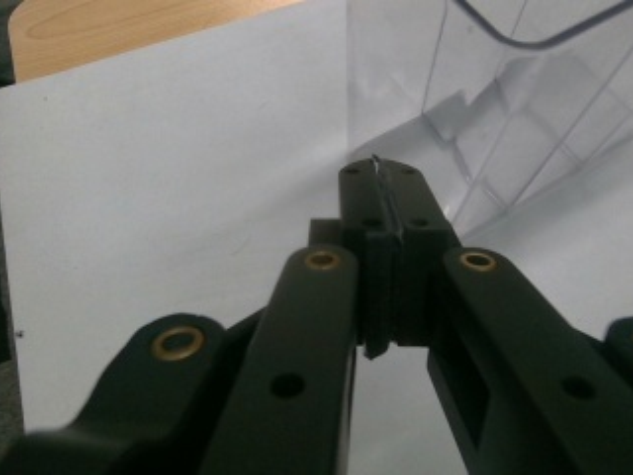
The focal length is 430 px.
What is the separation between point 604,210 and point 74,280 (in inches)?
8.32

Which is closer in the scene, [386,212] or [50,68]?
[386,212]

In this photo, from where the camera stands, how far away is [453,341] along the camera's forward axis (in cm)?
7.9

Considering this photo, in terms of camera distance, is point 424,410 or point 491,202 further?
point 491,202

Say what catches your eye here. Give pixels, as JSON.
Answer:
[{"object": "organiser wall", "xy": [521, 109]}]

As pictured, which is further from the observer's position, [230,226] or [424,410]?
[230,226]

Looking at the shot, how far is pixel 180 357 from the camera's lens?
6.3cm

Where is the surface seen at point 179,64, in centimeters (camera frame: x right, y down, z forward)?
(-6.7, -8.4, 21.3)

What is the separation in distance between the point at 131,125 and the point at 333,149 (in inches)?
3.62

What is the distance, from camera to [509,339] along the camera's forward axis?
0.060m

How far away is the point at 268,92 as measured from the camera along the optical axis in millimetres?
203

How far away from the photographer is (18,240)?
0.587 ft

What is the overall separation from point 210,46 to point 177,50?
0.055 feet

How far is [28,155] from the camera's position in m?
0.195

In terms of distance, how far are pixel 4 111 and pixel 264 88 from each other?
0.119 meters

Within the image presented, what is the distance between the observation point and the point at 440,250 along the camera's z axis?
88 millimetres

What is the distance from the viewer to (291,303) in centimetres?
7.1

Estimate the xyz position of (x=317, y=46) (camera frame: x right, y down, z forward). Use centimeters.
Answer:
(0.1, -9.5, 21.3)
